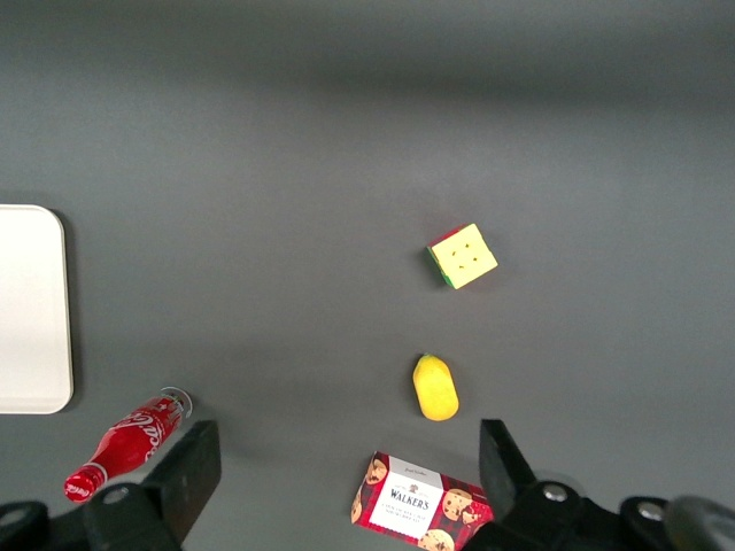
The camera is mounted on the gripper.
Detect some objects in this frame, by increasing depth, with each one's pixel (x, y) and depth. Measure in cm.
- red soda bottle: [134, 439]; 46.2 cm
- yellow puzzle cube: [462, 255]; 50.6 cm
- red cookie box: [412, 504]; 55.1 cm
- white rectangular tray: [36, 374]; 56.9 cm

